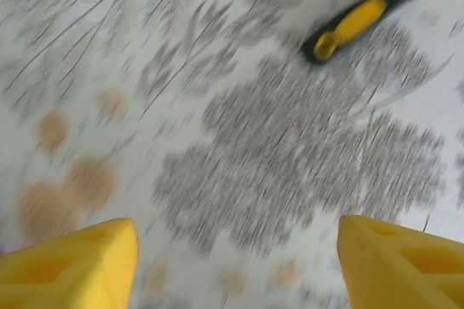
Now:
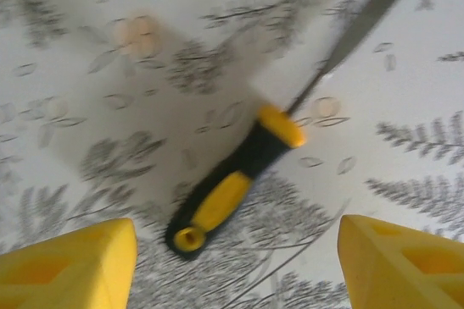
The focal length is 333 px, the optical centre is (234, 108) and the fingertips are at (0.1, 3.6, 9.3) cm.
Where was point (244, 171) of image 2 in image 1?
out of view
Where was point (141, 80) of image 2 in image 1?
out of view
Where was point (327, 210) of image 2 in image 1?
[431, 62]
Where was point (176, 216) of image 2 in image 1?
[316, 33]
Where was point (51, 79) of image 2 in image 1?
out of view
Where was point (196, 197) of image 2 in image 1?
[338, 17]
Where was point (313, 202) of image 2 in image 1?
[422, 53]
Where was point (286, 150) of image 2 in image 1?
out of view
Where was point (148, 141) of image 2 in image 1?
out of view
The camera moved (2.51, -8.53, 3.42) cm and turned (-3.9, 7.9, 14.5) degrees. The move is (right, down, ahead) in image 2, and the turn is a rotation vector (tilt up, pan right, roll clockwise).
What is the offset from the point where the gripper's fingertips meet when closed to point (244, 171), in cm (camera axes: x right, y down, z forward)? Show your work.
In image 1: out of view, so can't triangulate
Estimated depth ≈ 10.3 cm
Right of the camera = (x − centre x) × depth / focal length = (244 − 234) × 10.3 / 333 = 0.3 cm
Down from the camera = (y − centre y) × depth / focal length = (171 − 108) × 10.3 / 333 = 1.9 cm
Offset = (right, down, depth) − fingertips = (0.3, 1.9, 10.3) − (0.1, 3.6, 9.3) = (0.2, -1.7, 1.0) cm
Between the fingers? no
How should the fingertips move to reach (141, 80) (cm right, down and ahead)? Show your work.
In image 1: out of view, so can't triangulate
Estimated depth ≈ 11.2 cm
Right of the camera = (x − centre x) × depth / focal length = (141 − 234) × 11.2 / 333 = -3.1 cm
Down from the camera = (y − centre y) × depth / focal length = (80 − 108) × 11.2 / 333 = -0.9 cm
Offset = (right, down, depth) − fingertips = (-3.1, -0.9, 11.2) − (0.1, 3.6, 9.3) = (-3.2, -4.5, 1.9) cm
Between the fingers? no
